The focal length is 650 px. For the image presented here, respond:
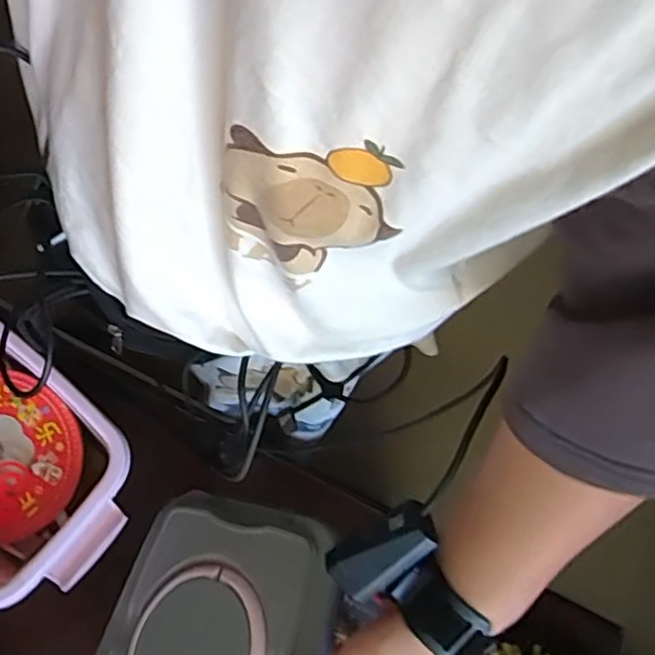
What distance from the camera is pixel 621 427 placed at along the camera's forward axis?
0.941 ft

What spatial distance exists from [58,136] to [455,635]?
1.212 feet

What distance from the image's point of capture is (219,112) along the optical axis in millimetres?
275

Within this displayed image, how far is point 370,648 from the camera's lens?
0.422 metres

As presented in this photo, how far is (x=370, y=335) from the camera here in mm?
412

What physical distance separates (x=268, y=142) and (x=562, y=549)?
0.958 feet

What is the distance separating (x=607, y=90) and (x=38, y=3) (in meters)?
0.261

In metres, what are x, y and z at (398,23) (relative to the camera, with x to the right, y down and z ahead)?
(0.017, -0.087, 0.193)

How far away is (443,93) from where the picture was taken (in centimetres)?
20.7

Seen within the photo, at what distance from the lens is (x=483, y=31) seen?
0.186 m

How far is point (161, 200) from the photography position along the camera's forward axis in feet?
1.047

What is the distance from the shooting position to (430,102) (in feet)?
0.695

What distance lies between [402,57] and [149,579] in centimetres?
46.2

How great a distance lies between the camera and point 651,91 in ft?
0.614

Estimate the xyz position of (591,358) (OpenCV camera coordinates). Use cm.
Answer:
(10.0, 1.2, 29.3)

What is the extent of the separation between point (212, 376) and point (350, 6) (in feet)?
1.437

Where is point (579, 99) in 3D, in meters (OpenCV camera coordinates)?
(0.064, -0.062, 0.196)

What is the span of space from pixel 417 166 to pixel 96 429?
39.4 cm

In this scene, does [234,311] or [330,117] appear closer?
[330,117]
